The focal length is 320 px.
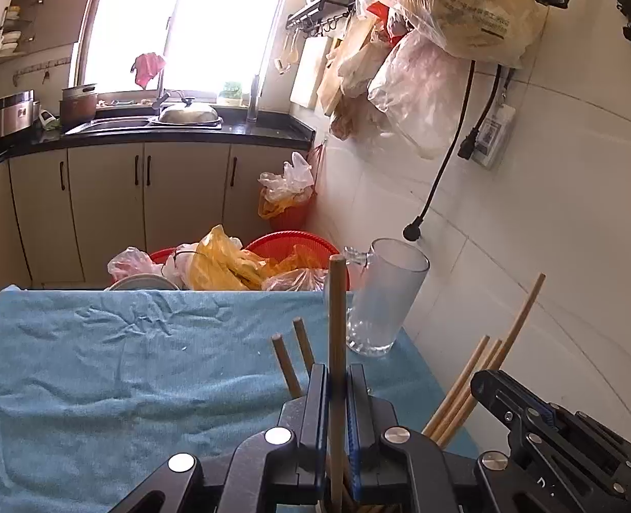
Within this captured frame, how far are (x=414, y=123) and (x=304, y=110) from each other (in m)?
1.05

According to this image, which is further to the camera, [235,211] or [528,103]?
[235,211]

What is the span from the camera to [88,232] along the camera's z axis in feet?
3.87

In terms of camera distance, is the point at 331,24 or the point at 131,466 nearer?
the point at 131,466

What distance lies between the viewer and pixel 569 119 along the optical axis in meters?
0.30

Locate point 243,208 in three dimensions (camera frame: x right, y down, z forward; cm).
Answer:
(-32.4, -21.7, 137.6)

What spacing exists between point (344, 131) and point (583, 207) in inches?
29.16

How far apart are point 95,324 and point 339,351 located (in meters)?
0.40

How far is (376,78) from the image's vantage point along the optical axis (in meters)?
0.52

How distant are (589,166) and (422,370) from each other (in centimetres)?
38.4

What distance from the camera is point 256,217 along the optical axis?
55.78 inches

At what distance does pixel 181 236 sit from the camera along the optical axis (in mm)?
1358

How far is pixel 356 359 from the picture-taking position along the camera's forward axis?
0.42m

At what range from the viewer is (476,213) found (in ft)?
1.62

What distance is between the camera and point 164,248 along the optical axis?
4.442 ft

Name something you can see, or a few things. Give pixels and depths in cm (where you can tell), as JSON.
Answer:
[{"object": "white tiled wall", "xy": [569, 238], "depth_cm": 32.2}, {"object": "light blue towel-like cloth", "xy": [110, 370], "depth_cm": 30.2}, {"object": "clear frosted glass mug", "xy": [386, 303]}, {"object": "single upright brown wooden chopstick", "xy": [337, 319], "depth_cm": 12.1}]

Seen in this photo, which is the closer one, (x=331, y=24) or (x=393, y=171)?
(x=393, y=171)

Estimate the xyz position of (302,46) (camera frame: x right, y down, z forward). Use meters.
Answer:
(-0.086, -1.117, 1.398)
